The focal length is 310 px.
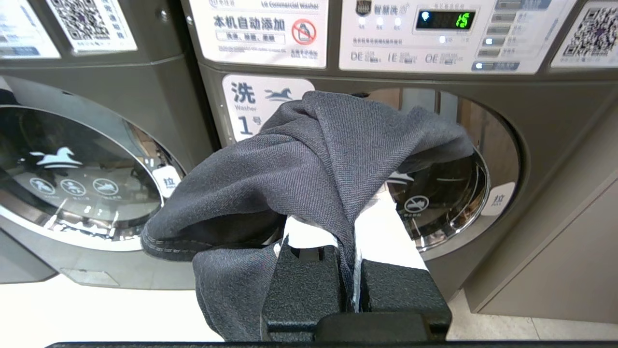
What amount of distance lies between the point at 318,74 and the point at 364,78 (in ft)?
0.226

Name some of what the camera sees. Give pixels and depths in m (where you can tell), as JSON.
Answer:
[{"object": "beige wall panel", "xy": [569, 270], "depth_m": 0.821}, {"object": "dark grey garment", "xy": [313, 159]}]

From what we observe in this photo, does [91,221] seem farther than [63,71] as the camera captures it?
Yes

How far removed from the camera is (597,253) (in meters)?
0.766

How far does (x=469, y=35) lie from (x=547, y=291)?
85.6 centimetres

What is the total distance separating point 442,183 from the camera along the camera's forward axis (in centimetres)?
66.3

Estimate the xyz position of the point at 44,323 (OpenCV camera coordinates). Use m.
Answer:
(-0.896, 0.502, 1.047)

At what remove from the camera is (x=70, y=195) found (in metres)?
0.741

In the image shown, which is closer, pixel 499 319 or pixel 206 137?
pixel 206 137

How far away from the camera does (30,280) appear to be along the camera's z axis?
1.099 m

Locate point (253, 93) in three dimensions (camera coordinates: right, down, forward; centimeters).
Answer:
(-9.3, -13.0, 50.7)

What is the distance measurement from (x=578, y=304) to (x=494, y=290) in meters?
0.254

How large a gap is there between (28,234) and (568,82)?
1.262 meters

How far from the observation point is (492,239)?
78.4cm

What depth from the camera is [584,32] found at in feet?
1.362

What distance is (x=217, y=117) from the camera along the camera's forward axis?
568mm

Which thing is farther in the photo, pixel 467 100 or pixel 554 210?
pixel 554 210

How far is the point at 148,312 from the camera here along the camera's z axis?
1055mm
